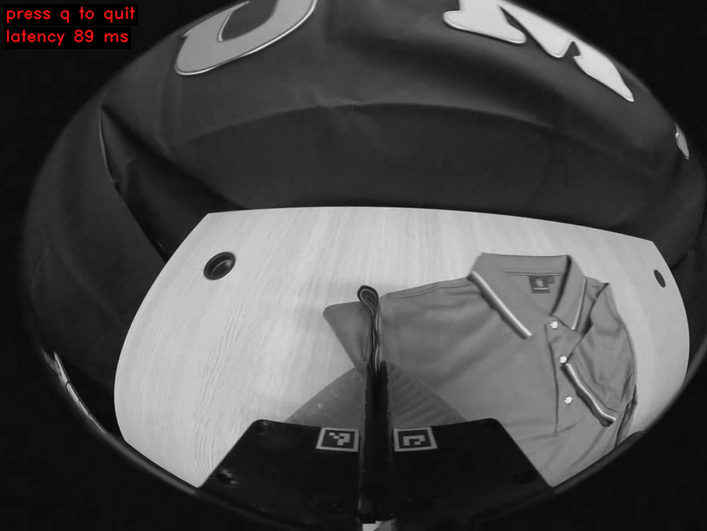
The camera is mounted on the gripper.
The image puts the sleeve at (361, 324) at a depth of 21.2 cm.
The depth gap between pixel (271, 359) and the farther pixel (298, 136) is 7.2 cm.
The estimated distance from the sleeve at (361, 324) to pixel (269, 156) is 31.0 cm.
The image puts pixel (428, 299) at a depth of 23.4 cm.
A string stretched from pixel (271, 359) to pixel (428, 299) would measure 17.9 cm.
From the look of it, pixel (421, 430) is 6.4 cm from the camera.
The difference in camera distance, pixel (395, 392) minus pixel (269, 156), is -21.2 cm.
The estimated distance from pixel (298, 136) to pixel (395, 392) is 35.3 cm.
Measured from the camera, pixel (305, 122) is 26.6 cm away.
